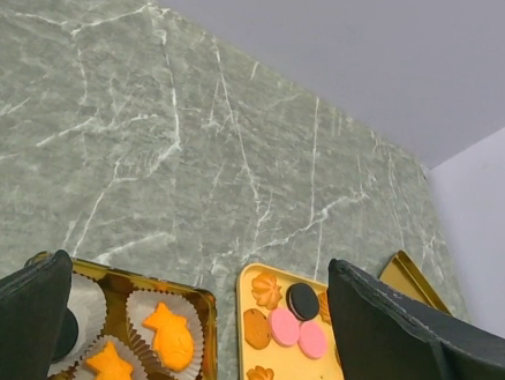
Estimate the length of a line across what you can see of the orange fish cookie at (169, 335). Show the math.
Actual size ≈ 6.2 cm
Opposite edges: (157, 305), (184, 369)
Apparent size = √((184 - 157)² + (369 - 305)²) = 69 px
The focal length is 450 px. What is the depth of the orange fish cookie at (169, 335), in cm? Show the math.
Distance = focal length × actual size / apparent size = 450 × 6.2 / 69 = 40.4 cm
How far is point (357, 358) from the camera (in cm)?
11.8
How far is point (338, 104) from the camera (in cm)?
87.8
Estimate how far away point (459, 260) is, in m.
0.935
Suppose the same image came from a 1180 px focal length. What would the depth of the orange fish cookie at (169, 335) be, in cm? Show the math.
Distance = focal length × actual size / apparent size = 1180 × 6.2 / 69 = 106.0 cm
